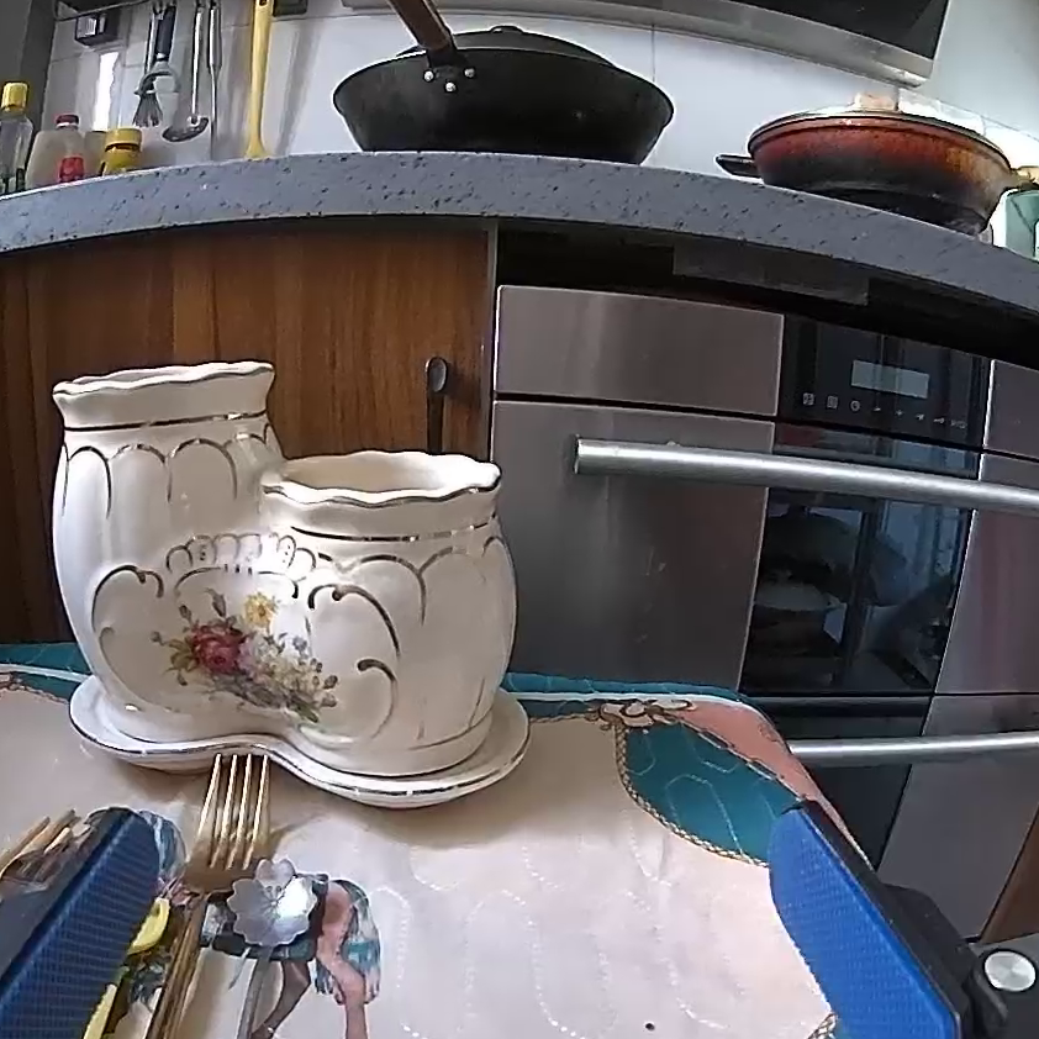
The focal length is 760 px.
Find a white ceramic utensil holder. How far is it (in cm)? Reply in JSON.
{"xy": [281, 587], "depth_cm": 23.2}
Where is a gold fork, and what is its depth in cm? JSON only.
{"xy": [223, 808], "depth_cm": 25.4}
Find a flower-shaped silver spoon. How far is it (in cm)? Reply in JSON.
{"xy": [268, 907], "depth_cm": 21.0}
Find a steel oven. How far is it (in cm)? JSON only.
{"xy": [859, 537], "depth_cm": 51.1}
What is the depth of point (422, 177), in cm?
41.5
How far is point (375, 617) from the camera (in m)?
0.224
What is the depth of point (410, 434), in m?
0.497
